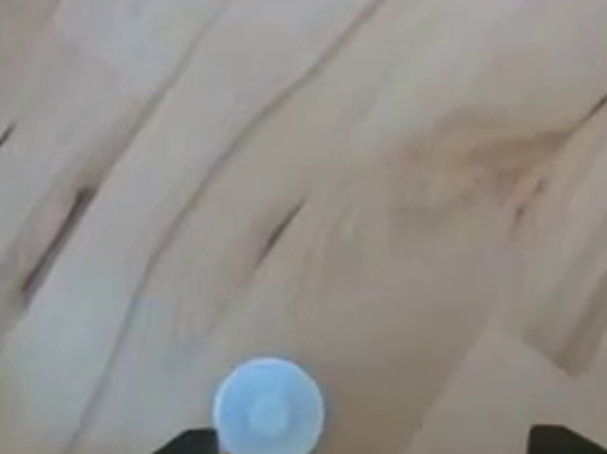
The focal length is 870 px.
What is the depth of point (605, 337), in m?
0.172
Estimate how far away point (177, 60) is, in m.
0.176
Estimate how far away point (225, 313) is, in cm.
17.1
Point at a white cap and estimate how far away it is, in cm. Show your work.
Location: (268, 407)
Opposite edges: (212, 413), (322, 413)
Span in pixels = 322 - 212 = 110 px
True span: about 2.1 cm
Depth = focal length * true span / span in pixels = 870 * 2.1 / 110 = 16.6 cm
